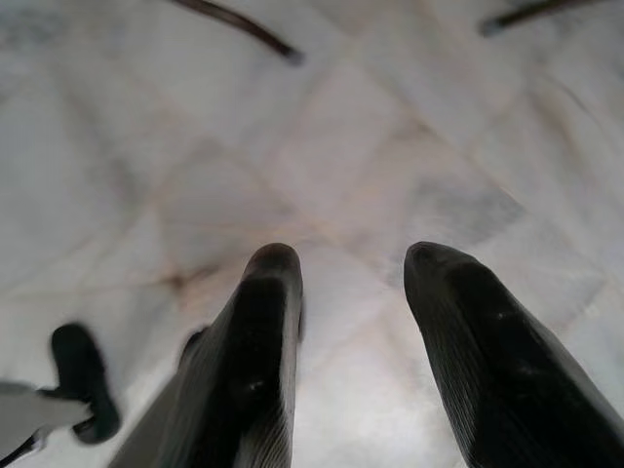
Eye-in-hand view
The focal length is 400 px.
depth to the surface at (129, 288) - 65 centimetres
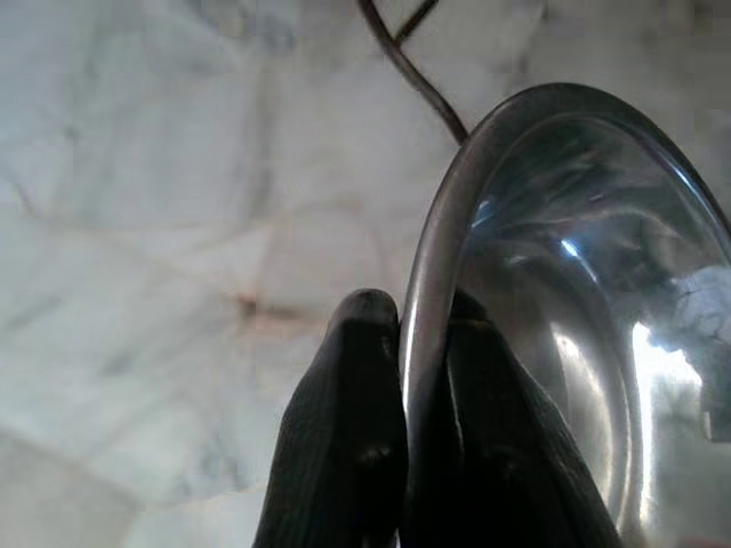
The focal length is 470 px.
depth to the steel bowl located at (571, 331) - 17 centimetres
